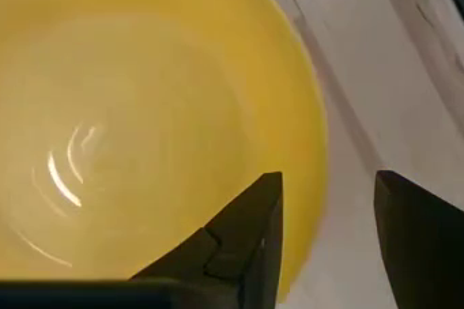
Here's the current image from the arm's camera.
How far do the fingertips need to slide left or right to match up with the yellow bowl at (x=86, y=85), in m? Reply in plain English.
The arm's lateral step to align the jaws with the yellow bowl at (x=86, y=85) is 0.077 meters to the left.
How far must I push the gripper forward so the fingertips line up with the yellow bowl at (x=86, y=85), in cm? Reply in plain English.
Only counting the approach direction, the yellow bowl at (x=86, y=85) is forward of the fingertip plane by 4.1 centimeters.
